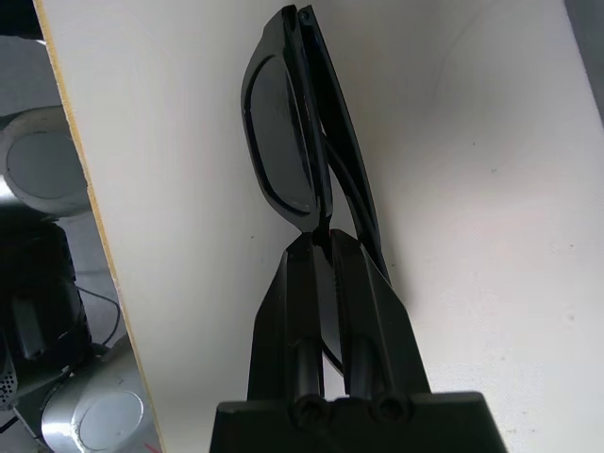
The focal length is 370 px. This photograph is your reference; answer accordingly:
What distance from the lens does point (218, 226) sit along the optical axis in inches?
6.30

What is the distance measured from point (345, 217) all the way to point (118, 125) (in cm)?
10.2

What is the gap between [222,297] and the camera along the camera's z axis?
0.167 meters

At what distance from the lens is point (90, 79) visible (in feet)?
0.495

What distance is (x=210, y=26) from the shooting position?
0.142m

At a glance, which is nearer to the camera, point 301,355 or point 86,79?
point 301,355

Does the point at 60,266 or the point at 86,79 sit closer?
the point at 86,79

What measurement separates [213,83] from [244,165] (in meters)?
0.034

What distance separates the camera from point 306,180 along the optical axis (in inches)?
4.51

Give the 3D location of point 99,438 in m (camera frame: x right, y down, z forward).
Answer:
(-0.196, 0.210, 0.363)

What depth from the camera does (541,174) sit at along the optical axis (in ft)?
0.462

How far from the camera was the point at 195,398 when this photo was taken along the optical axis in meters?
0.181

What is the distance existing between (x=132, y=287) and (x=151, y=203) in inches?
1.64

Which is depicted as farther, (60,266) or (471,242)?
(60,266)

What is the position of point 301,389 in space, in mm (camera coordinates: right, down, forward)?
(1, 32, 73)

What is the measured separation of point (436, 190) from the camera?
5.77 inches

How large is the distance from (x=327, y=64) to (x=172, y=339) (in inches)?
5.48

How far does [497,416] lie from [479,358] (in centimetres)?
3.1

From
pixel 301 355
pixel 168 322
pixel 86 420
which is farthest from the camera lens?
pixel 86 420

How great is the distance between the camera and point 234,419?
60mm

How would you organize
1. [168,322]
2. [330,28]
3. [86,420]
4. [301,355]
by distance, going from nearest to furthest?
[301,355] < [330,28] < [168,322] < [86,420]

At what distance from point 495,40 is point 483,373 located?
13.5 centimetres

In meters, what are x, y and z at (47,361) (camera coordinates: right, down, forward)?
(-0.231, 0.125, 0.339)
